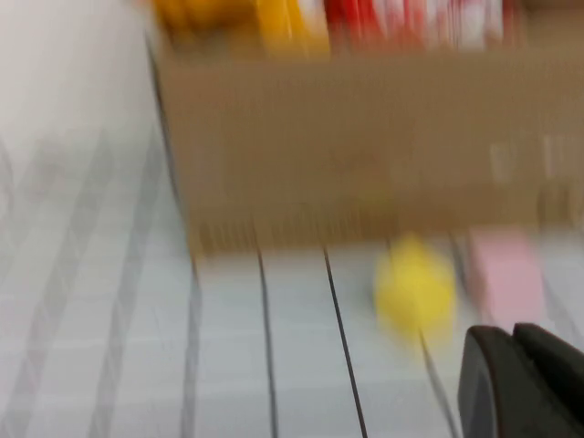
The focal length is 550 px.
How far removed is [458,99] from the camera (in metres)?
0.348

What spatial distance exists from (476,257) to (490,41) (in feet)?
0.439

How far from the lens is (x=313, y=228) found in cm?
39.6

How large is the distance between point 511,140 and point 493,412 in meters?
0.317

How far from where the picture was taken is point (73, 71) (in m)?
0.532

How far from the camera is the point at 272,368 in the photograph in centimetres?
33.0

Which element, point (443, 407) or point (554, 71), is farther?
point (554, 71)

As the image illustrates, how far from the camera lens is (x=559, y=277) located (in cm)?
39.3

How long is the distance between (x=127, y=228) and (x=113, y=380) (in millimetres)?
151

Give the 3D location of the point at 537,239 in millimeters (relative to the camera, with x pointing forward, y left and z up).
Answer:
(426, -190, -11)

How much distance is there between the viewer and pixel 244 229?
39.0cm

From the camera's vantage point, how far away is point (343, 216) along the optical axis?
39.3cm

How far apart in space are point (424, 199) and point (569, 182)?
105 millimetres

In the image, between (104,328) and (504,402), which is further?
(104,328)

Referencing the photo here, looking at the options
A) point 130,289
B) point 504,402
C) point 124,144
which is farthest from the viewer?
point 124,144

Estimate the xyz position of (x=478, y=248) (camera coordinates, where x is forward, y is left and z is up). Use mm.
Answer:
(363, -124, -15)

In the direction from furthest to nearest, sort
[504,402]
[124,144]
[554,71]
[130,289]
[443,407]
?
[124,144]
[130,289]
[554,71]
[443,407]
[504,402]

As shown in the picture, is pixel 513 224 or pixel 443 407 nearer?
pixel 443 407

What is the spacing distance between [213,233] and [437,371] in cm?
17.4

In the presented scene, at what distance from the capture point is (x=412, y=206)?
15.52 inches

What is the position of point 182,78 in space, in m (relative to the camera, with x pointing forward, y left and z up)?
(0.325, 0.063, 0.086)

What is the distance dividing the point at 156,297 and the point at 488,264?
0.723ft

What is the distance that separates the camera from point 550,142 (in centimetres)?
37.5
